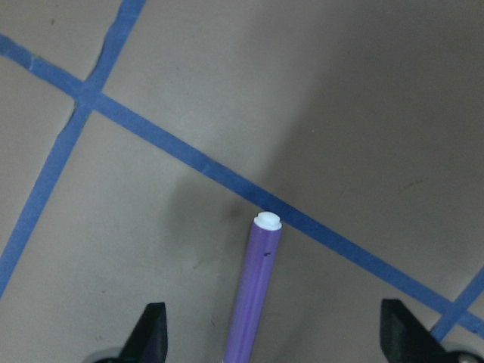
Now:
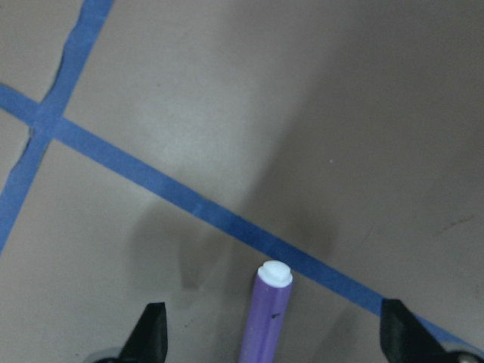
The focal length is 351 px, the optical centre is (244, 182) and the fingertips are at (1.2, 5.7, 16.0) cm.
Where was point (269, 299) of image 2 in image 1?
[262, 240]
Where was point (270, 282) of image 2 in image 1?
[263, 226]
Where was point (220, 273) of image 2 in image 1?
[223, 222]
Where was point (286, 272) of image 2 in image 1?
[277, 220]
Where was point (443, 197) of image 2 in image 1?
[403, 161]
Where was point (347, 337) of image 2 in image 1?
[326, 279]
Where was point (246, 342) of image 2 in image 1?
[243, 278]
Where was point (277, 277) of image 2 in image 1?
[269, 223]
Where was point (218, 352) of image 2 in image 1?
[220, 291]
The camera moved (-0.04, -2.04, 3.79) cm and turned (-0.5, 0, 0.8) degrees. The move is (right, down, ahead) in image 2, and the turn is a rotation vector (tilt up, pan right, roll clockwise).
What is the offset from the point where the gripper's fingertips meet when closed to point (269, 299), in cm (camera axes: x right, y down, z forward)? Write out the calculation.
Same point in image 1: (262, 240)
Lens distortion: small
Without the rotation = (262, 240) rotated by (0.5, 0, -0.8) degrees = (263, 237)
Disparity in y = 237 - 299 = -62 px
Pixels from centre = 237 - 182 = 55 px
Depth = (focal length × move down - pixels from centre × move ahead) / disparity = (351 × (-2.04) - 55 × 3.79) / (-62) = (-716.04 - 208.45) / (-62) = -924.49 / (-62) = 14.9 cm
Right of the camera = (x - centre x) × depth / focal length = (269 - 244) × 14.9 / 351 = 1.1 cm
Down from the camera = (y - centre y) × depth / focal length = (299 - 182) × 14.9 / 351 = 5.0 cm
From the fingertips = (right, down, depth) - fingertips = (1.1, 5.0, 14.9) - (1.2, 5.7, 16.0) = (-0.1, -0.7, -1.1) cm
Between the fingers? yes
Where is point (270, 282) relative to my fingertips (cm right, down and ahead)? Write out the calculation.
Same point in image 1: (263, 226)
Lens distortion: small
Without the rotation = (263, 226) rotated by (0.5, 0, -0.8) degrees = (264, 223)
Disparity in y = 223 - 282 = -59 px
Pixels from centre = 223 - 182 = 41 px
Depth = (focal length × move down - pixels from centre × move ahead) / disparity = (351 × (-2.04) - 41 × 3.79) / (-59) = (-716.04 - 155.39) / (-59) = -871.43 / (-59) = 14.8 cm
Right of the camera = (x - centre x) × depth / focal length = (270 - 244) × 14.8 / 351 = 1.1 cm
Down from the camera = (y - centre y) × depth / focal length = (282 - 182) × 14.8 / 351 = 4.2 cm
From the fingertips = (right, down, depth) - fingertips = (1.1, 4.2, 14.8) - (1.2, 5.7, 16.0) = (-0.1, -1.5, -1.2) cm
Between the fingers? maybe
